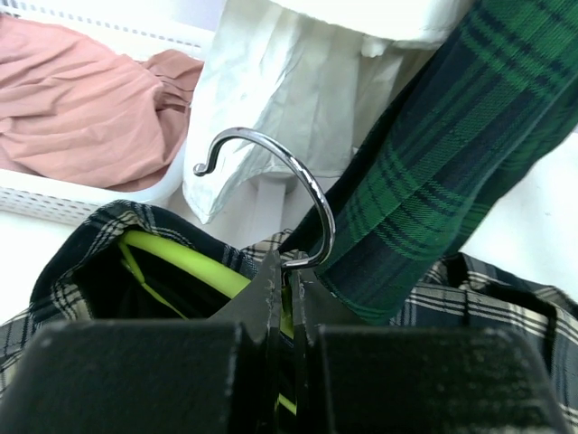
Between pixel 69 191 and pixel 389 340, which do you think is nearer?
pixel 389 340

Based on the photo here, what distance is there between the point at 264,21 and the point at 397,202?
9.2 cm

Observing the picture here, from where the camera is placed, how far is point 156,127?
37.4cm

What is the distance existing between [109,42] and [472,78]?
471mm

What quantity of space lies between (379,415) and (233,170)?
6.22 inches

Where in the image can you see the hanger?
(185, 264)

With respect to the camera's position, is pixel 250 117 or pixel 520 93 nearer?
pixel 520 93

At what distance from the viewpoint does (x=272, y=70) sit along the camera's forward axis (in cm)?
15.5

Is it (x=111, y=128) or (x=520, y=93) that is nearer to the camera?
(x=520, y=93)

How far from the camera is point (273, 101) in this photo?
0.167 meters

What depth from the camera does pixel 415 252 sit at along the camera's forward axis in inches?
6.55

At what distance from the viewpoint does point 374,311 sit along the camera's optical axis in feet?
0.646

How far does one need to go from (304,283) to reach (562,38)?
110 mm

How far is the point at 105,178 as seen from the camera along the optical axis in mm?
336

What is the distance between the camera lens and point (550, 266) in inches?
16.81

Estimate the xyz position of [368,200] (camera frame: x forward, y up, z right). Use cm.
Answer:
(15.8, 0.8, 3.4)

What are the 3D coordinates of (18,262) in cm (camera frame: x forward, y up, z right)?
(30.1, -3.9, -23.4)

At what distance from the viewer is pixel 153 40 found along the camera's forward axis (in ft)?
1.485
